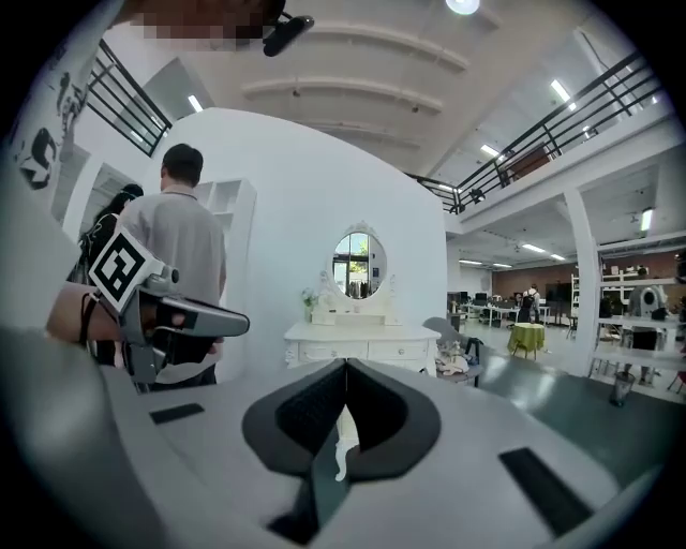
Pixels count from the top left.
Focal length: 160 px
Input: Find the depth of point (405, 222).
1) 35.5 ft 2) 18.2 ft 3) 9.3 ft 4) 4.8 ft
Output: 4
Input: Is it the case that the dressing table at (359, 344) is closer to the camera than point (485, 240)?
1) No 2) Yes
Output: 2
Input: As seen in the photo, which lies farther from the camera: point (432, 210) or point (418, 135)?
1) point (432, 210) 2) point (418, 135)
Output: 2
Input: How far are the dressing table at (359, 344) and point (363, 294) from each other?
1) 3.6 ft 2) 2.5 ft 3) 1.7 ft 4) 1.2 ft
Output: 3
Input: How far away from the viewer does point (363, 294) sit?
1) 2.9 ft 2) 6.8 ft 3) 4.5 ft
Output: 3
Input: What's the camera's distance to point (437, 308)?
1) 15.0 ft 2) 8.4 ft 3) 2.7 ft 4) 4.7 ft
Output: 4
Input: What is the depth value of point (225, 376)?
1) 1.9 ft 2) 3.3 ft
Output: 2
